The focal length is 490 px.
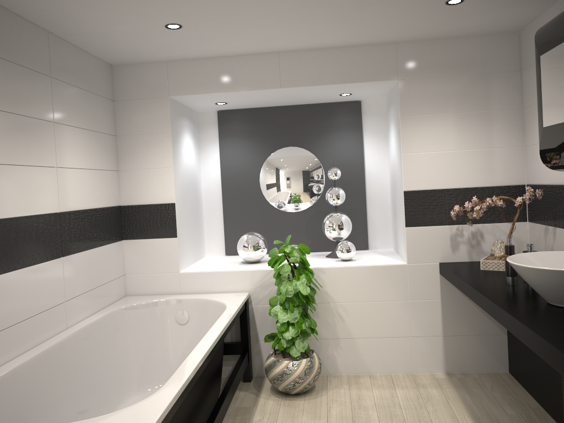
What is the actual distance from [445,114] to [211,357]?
95.1 inches

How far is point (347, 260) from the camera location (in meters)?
3.99

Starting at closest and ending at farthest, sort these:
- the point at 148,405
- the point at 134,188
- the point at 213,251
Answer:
1. the point at 148,405
2. the point at 134,188
3. the point at 213,251

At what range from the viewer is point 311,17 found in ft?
9.97

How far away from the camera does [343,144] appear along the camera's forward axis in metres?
4.56

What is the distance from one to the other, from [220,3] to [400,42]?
5.15 feet

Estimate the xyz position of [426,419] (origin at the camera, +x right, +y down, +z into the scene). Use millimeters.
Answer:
(897, 1389, 3027)

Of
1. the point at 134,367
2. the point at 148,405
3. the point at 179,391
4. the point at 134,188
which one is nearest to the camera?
the point at 148,405

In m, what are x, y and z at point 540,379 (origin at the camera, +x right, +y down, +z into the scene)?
(1.64, 1.17, 3.10)

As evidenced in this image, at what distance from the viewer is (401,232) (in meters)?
3.94

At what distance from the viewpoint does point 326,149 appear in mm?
4570

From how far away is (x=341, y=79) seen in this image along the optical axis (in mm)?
3731

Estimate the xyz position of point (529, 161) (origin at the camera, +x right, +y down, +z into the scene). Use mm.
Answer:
(1798, -249, 3544)

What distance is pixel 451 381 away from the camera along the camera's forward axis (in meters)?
3.57

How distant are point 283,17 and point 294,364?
2299 mm

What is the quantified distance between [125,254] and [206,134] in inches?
56.0

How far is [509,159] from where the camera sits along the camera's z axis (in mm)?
3631

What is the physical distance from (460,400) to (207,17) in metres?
2.95

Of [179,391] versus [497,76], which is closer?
[179,391]

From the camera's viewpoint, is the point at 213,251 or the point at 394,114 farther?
the point at 213,251

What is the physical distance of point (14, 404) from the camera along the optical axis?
236cm

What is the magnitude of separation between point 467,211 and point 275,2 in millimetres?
2091

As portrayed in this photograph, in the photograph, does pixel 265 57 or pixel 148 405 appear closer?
pixel 148 405
